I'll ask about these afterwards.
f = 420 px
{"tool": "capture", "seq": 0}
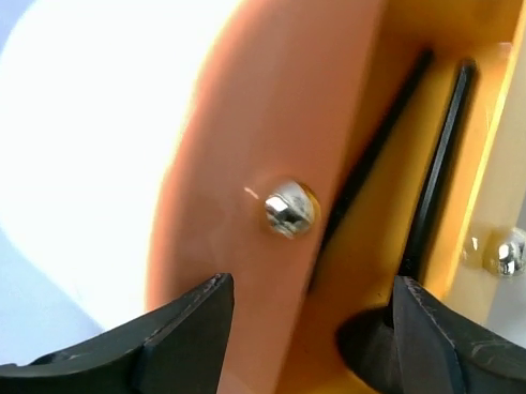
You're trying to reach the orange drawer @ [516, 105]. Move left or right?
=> right
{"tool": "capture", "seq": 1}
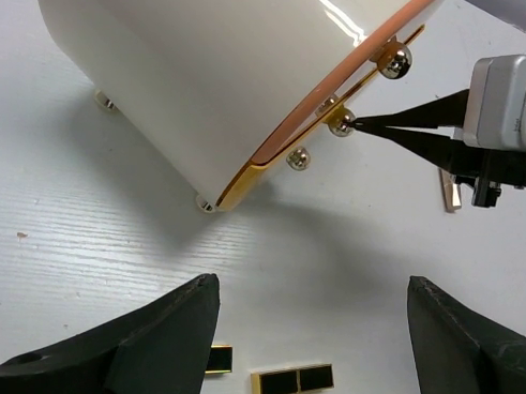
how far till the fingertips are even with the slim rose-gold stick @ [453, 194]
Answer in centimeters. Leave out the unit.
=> 31.4
